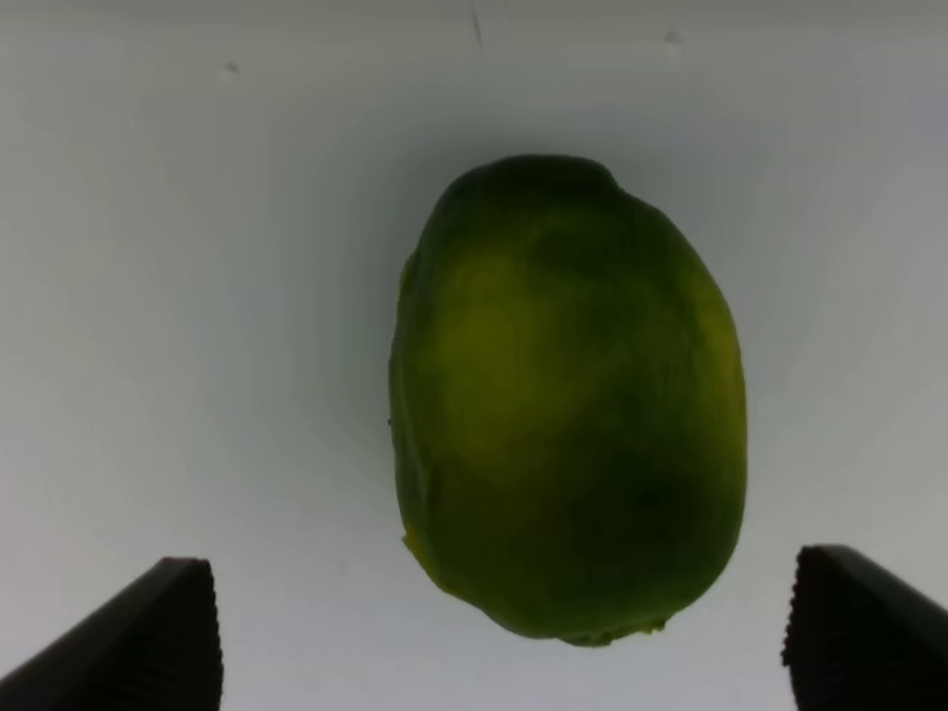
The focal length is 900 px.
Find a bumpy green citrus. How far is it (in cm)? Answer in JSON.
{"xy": [571, 402], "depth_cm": 11.8}
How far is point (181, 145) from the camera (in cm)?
16.6
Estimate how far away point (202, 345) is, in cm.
16.9
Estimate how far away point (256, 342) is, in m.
0.170
